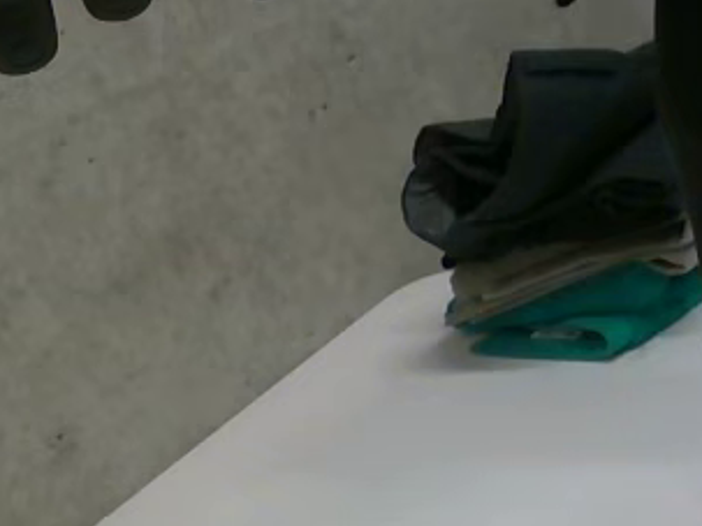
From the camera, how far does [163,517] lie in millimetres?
663

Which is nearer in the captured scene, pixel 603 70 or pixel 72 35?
pixel 603 70

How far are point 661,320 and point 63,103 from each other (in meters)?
0.501

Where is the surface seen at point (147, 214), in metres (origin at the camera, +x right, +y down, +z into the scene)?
(-0.181, -0.043, 0.802)

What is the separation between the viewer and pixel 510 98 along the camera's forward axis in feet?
1.995

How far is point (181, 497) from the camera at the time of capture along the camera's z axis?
691mm

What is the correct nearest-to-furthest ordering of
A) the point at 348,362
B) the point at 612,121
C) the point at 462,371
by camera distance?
1. the point at 612,121
2. the point at 462,371
3. the point at 348,362

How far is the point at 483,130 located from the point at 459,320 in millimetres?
149

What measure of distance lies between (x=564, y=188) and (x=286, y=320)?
37.7 cm

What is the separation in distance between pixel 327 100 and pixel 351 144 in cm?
5.3

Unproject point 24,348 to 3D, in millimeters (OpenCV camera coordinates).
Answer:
(-259, 68, 703)

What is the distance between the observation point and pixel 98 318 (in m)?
0.751

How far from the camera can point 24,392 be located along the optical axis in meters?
0.697

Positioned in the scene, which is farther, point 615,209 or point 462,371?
point 462,371

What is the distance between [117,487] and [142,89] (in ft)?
1.157

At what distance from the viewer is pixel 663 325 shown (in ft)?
1.937

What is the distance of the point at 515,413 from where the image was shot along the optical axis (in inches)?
22.49

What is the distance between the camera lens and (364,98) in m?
1.018

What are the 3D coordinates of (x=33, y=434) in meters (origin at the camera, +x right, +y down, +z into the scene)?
(-0.251, 0.135, 0.696)

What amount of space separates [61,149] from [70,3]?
5.06 inches

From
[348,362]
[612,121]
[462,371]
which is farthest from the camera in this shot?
[348,362]

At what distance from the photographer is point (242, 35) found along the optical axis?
91.0cm
